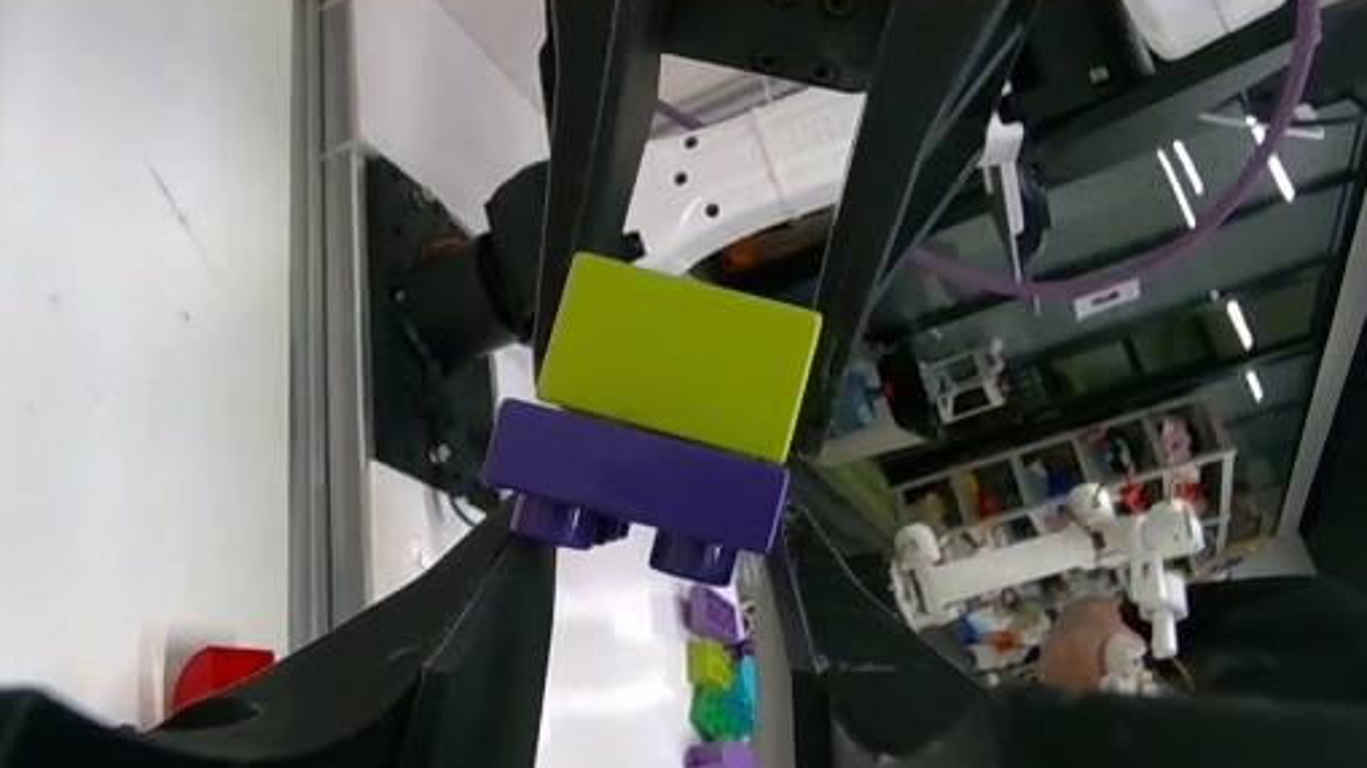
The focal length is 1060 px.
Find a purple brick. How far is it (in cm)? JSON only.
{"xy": [632, 487], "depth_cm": 11.5}
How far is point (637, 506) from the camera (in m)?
0.115
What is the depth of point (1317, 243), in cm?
432.2
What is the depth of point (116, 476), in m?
0.386
